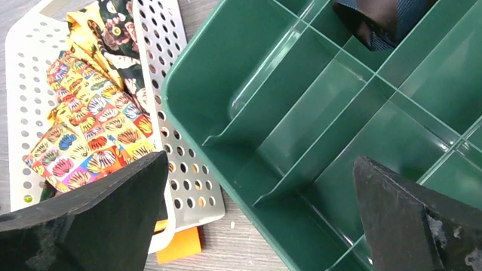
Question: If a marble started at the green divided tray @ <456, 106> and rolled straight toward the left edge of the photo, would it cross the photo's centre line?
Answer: yes

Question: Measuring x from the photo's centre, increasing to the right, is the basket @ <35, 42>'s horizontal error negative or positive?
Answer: negative

